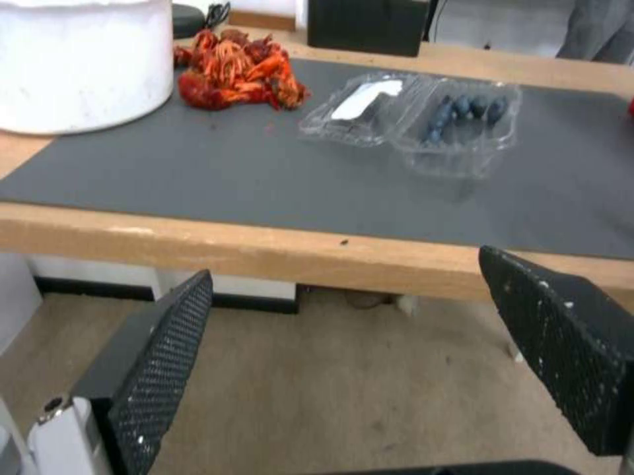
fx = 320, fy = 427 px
Q1. Which has the larger depth value, point (x=360, y=404) or the container at (x=410, y=115)? Use a full sentence.
A1. Depth comparison of point (x=360, y=404) and the container at (x=410, y=115): the farther is point (x=360, y=404).

Q2. Which has the larger depth value, point (x=490, y=326) or point (x=432, y=380)? Use a full sentence.
A2. Depth comparison of point (x=490, y=326) and point (x=432, y=380): the farther is point (x=490, y=326).

Q3. Which has the larger depth value, point (x=247, y=371) or point (x=147, y=68)? Use a full sentence.
A3. Depth comparison of point (x=247, y=371) and point (x=147, y=68): the farther is point (x=247, y=371).

Q4. Which has the larger depth value, point (x=362, y=276) or point (x=60, y=359)? Use a full sentence.
A4. Depth comparison of point (x=362, y=276) and point (x=60, y=359): the farther is point (x=60, y=359).

